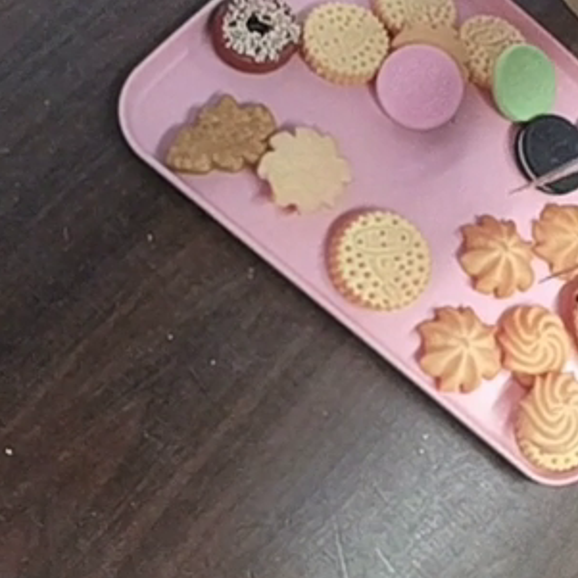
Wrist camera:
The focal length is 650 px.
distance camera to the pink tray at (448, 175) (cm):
32.9
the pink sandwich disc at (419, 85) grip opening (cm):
4.5
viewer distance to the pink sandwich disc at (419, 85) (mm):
320
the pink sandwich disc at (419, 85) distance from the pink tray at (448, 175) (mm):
49
